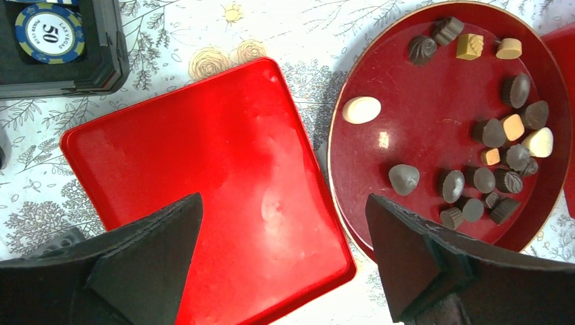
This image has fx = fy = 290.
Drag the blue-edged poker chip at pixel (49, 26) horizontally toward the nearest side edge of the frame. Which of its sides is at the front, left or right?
Left.
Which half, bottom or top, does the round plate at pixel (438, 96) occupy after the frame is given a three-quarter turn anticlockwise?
Bottom.
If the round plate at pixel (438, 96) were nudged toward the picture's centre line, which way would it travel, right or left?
Left.
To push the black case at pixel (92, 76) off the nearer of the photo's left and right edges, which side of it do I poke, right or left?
Right.
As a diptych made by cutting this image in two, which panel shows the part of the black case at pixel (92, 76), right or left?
Left.
